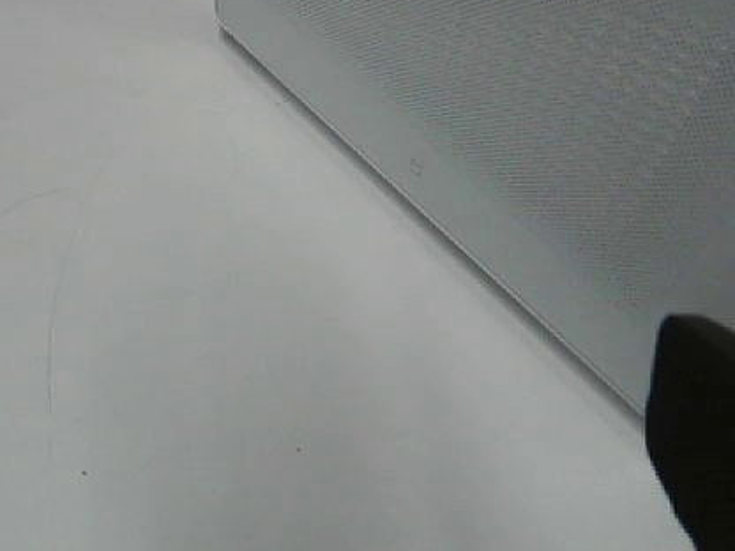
Operator: How far away does point (170, 497) sit from the point where this was shot? A rough figure will do.
Robot: around 37 cm
Operator: From the camera, how far is point (454, 37)? A rough figure will do.
Robot: around 36 cm
Operator: depth from camera for point (25, 228)
A rough figure will do.
Robot: around 43 cm
Operator: Quick one: how much further out is point (76, 22) than point (629, 260)? A rough figure will do.
Robot: around 17 cm
Operator: If I'm looking through this camera, how far away is point (583, 474)? A rough figure will do.
Robot: around 40 cm
Operator: Measure point (583, 474) to point (76, 22), straight line. A rough figure will do.
Robot: around 39 cm
Operator: Estimate how far from the lens point (189, 516) is. A rough figure will do.
Robot: around 37 cm
